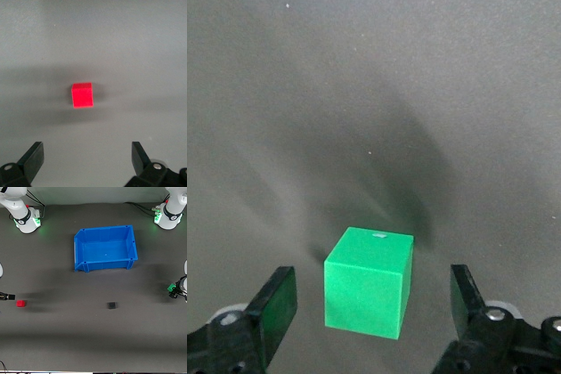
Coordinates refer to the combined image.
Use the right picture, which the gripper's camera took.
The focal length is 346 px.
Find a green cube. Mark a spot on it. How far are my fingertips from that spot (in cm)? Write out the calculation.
Where the fingertips would meet: at (374, 294), depth ≈ 16.4 cm
Green cube: at (367, 283), depth ≈ 14.7 cm
Forward = object depth - fingertip depth = 14.7 - 16.4 = -1.7 cm
Right of the fingertips ≈ -0.2 cm
Down from the fingertips ≈ -1.1 cm
Total distance = √(forward² + right² + down²) = √((-1.7)² + (-0.2)² + (-1.1)²) = 2.0 cm
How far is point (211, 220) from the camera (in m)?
0.20
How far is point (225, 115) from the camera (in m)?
0.18
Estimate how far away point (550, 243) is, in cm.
16.4
